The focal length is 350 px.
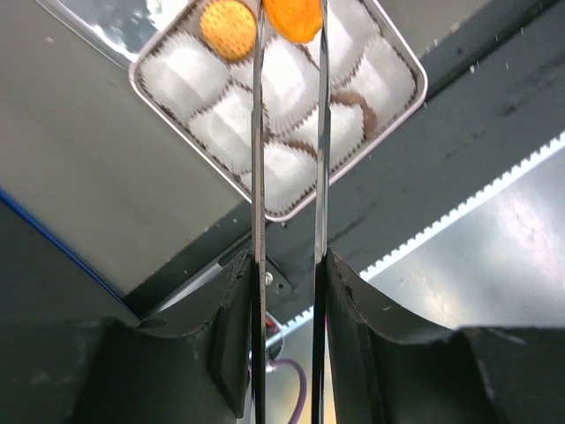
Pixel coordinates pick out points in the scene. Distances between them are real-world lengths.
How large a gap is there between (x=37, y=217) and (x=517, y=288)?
21.96 inches

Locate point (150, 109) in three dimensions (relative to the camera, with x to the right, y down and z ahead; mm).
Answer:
(-132, -99, 332)

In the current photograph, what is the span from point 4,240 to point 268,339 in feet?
1.033

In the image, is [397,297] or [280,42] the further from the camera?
[397,297]

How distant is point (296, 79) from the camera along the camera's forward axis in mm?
296

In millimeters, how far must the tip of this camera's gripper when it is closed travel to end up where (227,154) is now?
203

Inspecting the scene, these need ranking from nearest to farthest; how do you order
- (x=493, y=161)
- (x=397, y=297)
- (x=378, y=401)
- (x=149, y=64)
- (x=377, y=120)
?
(x=378, y=401)
(x=149, y=64)
(x=377, y=120)
(x=493, y=161)
(x=397, y=297)

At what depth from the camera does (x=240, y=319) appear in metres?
0.109

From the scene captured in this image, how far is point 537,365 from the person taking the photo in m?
0.031

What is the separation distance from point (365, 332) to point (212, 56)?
28.0 cm

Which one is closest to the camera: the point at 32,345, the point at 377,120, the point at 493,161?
the point at 32,345

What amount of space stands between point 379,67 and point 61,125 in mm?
309

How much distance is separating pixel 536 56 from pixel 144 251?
1.462ft

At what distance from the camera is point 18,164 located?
1.140 ft

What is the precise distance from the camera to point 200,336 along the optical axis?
0.210 feet

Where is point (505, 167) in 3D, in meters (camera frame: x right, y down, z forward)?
(0.230, -0.048, 0.360)

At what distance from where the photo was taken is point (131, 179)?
0.357 meters

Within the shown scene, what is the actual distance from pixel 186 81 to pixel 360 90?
0.154m

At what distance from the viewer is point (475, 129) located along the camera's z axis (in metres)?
0.345

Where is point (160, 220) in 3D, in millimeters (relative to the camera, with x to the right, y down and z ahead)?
(-138, 8, 374)

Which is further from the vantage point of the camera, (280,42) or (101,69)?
(101,69)

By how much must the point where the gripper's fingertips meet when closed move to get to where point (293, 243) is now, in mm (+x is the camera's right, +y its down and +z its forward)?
(6, 15, 237)

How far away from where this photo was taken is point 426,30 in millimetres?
315

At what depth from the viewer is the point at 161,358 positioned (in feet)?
0.157

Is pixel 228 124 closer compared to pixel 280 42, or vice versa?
pixel 280 42

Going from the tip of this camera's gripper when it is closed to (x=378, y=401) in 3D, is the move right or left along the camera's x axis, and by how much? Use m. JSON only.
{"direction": "right", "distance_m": 0.016}

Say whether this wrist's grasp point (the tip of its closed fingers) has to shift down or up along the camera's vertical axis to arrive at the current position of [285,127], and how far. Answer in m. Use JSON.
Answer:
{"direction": "up", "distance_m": 0.096}
